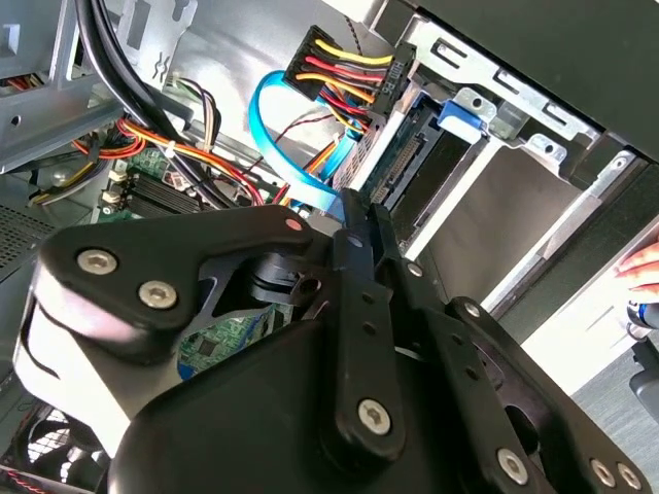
Comparing the surface at (535, 175) with the surface at (529, 38), the nearer to the camera is the surface at (529, 38).
By my estimate, the surface at (379, 388) is 7.0 cm from the camera.
Relative to the camera, the surface at (452, 167) sits at a depth of 17.1 cm.
